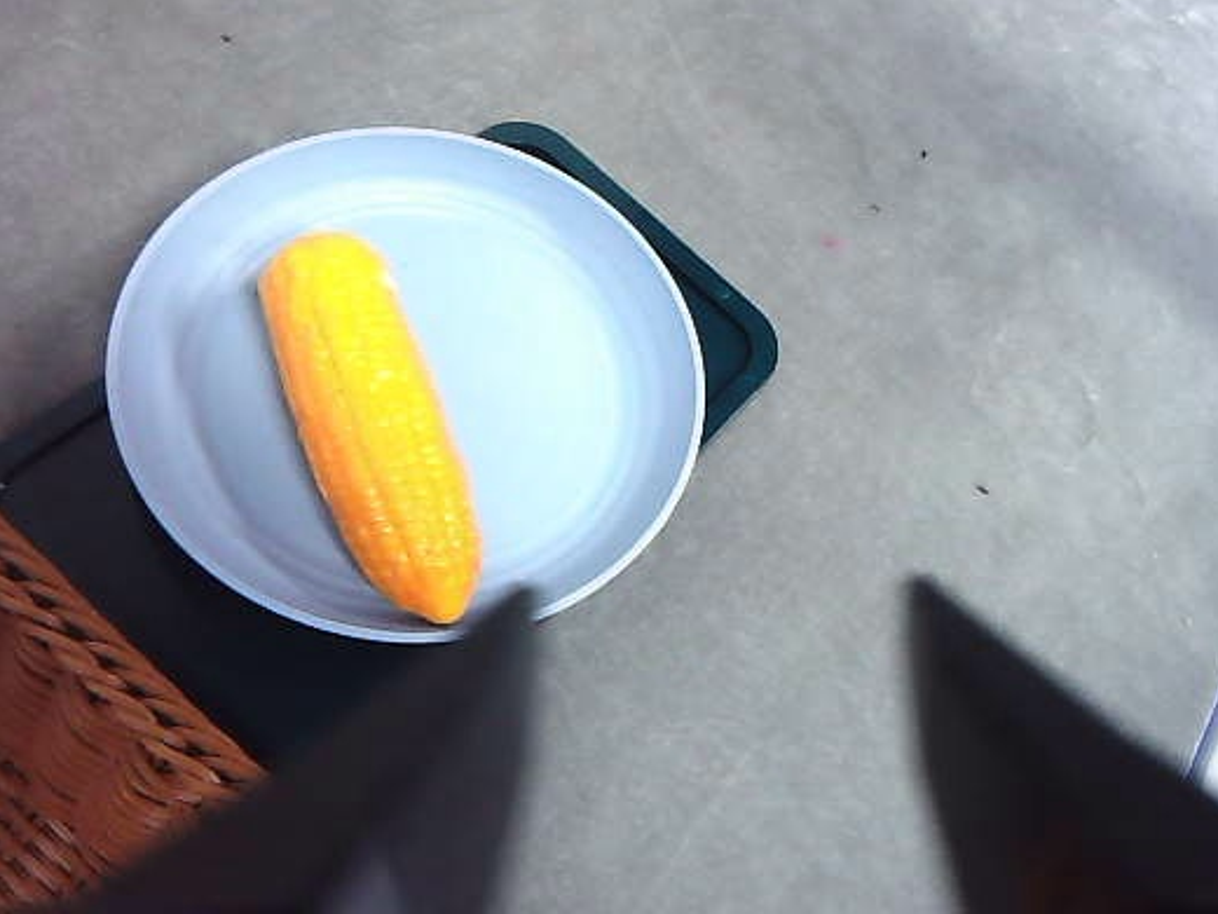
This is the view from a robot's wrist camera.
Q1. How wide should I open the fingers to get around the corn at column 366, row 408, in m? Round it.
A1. 0.04 m

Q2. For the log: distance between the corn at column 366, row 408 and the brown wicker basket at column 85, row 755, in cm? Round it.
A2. 12 cm

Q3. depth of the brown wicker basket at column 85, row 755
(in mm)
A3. 277 mm

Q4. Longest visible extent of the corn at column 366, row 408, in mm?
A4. 139 mm

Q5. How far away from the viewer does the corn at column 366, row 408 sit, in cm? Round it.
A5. 34 cm

